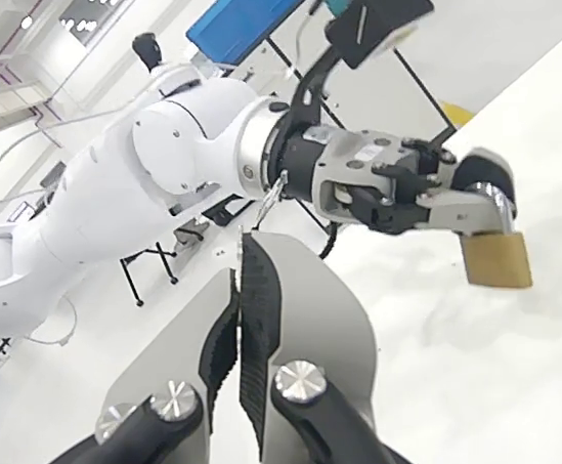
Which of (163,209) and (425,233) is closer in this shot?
(163,209)

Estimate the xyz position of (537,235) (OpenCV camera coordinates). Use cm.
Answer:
(18.5, 0.1, 38.5)

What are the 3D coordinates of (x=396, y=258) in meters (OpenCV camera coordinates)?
(0.111, 0.024, 0.500)

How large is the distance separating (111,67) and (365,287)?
5554 millimetres

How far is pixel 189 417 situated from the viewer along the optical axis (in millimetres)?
81

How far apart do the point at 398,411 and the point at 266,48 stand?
2.039m

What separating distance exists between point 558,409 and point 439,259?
0.612ft

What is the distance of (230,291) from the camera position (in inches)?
4.52

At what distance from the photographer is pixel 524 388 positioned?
0.299 m

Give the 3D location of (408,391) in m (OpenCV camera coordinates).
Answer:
(0.091, 0.113, 0.361)

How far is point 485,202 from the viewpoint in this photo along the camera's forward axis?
30.4 cm

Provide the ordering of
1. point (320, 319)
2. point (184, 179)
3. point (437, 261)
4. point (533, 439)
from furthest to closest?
point (437, 261), point (184, 179), point (533, 439), point (320, 319)

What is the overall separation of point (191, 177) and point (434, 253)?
0.742 feet

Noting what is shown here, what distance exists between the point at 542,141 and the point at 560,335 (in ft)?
0.705

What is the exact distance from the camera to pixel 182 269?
356.9 centimetres

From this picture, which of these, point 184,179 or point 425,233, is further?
point 425,233

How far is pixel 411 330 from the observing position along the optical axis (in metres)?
0.408

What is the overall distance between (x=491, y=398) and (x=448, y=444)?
0.037 meters

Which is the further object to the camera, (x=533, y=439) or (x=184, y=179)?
(x=184, y=179)

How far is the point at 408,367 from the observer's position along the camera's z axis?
14.93 inches

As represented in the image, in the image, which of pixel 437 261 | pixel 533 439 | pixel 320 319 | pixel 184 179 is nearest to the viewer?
pixel 320 319

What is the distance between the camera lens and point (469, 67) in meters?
2.799

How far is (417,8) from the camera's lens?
306 millimetres
